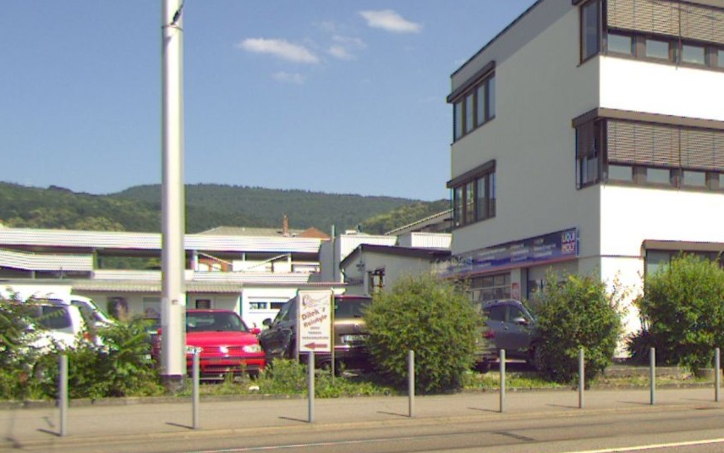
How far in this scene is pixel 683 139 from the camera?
23203 mm

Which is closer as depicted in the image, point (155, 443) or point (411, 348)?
point (155, 443)

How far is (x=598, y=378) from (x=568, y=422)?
19.8 feet

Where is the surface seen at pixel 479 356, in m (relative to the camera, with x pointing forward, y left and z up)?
(17.03, -2.43, -2.56)

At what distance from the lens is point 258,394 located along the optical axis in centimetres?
1376

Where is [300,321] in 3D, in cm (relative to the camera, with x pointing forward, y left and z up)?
(1486, 104, -160)

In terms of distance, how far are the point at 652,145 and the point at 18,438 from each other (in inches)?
716

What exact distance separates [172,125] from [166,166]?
637 mm

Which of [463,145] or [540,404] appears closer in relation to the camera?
[540,404]

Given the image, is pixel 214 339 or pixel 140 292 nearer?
pixel 214 339

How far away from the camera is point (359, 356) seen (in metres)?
16.2

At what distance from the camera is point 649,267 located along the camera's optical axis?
19297 mm

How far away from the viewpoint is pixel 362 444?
889 cm

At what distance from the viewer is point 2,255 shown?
226ft

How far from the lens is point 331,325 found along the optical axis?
52.4ft

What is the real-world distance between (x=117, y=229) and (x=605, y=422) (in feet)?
227

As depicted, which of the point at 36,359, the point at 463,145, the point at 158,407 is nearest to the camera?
the point at 158,407

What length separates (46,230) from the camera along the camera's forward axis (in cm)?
7400

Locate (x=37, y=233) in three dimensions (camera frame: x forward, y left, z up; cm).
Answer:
(7382, 2580, -76)

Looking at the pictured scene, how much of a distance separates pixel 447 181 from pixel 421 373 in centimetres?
2065

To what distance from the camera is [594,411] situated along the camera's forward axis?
38.4 ft

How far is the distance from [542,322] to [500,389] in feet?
7.40

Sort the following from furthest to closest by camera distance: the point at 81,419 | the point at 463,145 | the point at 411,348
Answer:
the point at 463,145 > the point at 411,348 > the point at 81,419
